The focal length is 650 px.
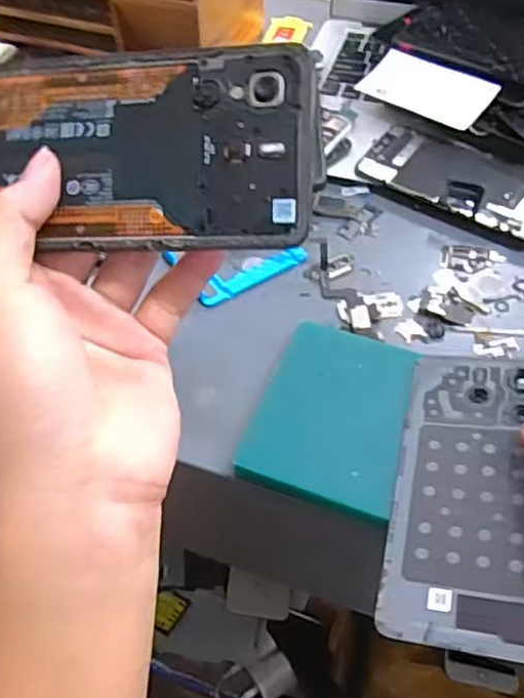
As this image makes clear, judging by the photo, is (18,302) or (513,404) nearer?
(18,302)

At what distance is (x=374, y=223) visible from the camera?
0.473m

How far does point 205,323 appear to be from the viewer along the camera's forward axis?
16.70 inches

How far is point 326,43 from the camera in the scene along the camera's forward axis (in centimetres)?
60.2

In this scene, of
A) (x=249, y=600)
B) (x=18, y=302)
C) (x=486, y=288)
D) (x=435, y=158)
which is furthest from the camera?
(x=249, y=600)

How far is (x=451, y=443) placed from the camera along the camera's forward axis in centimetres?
33.7

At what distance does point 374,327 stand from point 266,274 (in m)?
0.084

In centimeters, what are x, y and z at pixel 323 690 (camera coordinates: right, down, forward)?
(7.1, 39.1, 74.2)

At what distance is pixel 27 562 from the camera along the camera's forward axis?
0.700 ft

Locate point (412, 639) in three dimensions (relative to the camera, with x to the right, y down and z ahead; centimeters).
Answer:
(6.5, 12.6, 28.1)

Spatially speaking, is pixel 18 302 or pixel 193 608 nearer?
pixel 18 302

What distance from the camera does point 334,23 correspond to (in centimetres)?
62.4

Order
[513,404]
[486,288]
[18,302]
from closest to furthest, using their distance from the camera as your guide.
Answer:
[18,302] → [513,404] → [486,288]

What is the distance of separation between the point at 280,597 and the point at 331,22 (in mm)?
618

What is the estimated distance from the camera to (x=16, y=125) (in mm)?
261

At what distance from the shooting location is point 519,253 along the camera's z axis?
0.449m

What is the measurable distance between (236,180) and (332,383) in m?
0.159

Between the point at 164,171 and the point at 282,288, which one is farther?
the point at 282,288

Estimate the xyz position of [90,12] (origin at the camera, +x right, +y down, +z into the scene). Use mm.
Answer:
(-150, -295, 576)

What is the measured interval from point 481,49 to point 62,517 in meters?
0.497

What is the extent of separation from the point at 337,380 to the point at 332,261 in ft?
0.350

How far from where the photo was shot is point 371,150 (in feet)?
1.657
